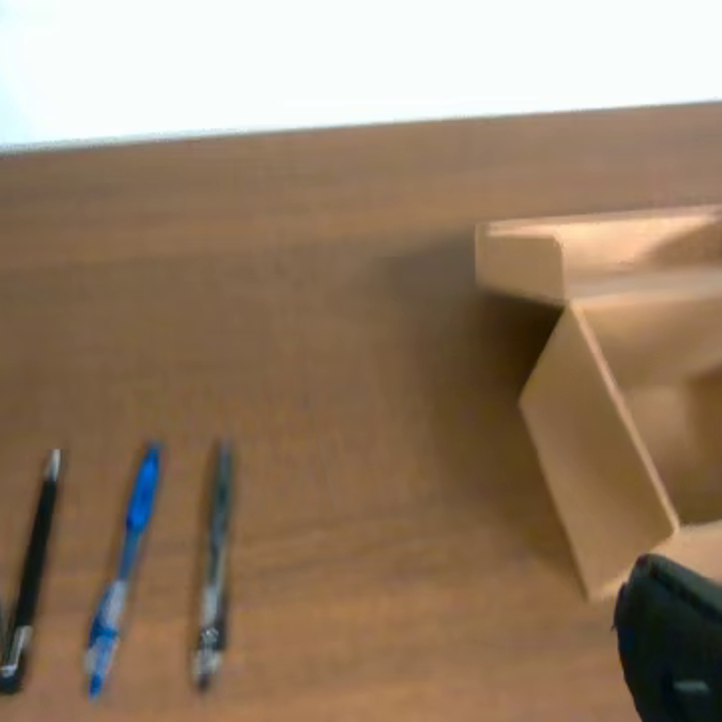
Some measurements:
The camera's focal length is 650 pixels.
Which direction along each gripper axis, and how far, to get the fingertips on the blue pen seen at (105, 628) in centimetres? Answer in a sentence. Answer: Go 11.0 cm to the left, 20.5 cm down and 17.5 cm forward.
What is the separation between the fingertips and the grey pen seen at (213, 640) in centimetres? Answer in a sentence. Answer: I estimate 27.6 cm.
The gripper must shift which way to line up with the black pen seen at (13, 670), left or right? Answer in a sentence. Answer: The answer is left.
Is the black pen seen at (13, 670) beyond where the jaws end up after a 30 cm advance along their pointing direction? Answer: no
